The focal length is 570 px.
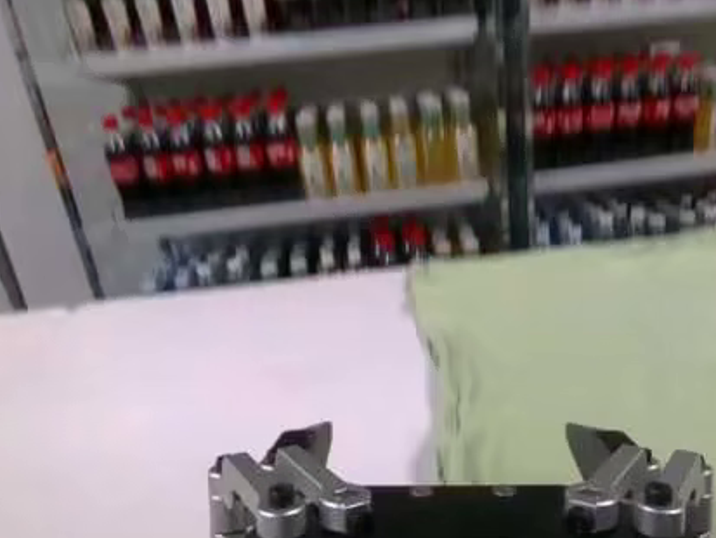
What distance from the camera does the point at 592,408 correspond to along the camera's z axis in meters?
0.391

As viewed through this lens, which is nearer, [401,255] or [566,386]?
[566,386]

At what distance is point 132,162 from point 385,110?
590 mm

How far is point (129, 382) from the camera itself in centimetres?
52.0

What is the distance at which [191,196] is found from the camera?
4.597ft

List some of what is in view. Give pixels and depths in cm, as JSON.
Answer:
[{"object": "shirt", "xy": [696, 367], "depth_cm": 42.1}]

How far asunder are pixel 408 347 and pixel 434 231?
40.67 inches

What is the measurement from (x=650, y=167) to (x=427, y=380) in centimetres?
112.3

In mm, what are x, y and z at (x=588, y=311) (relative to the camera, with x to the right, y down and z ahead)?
(222, 41, 530)

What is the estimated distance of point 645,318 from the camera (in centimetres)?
50.0

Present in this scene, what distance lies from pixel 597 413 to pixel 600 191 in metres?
1.348

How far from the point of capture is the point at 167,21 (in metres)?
1.299

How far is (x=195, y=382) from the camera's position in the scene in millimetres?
505

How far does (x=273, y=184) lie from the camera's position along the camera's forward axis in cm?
139.1

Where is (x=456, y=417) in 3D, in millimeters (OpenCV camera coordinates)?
(72, 107, 404)

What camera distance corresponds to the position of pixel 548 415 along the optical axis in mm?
393

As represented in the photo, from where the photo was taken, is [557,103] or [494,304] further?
[557,103]

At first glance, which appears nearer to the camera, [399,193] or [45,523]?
[45,523]
